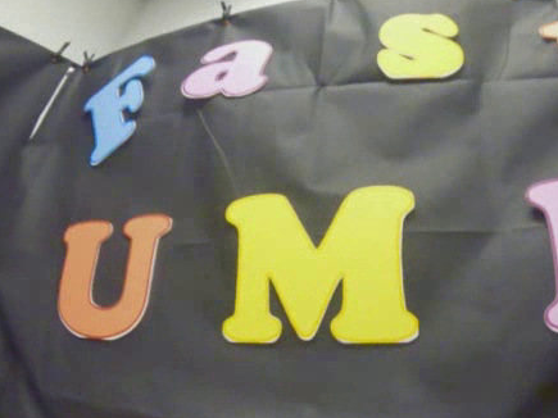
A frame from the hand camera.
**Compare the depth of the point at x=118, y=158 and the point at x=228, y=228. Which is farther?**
the point at x=118, y=158

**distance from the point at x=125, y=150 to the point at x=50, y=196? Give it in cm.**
about 26.9 cm

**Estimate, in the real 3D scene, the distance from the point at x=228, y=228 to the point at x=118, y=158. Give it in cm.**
about 41.6 cm

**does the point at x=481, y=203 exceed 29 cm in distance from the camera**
yes

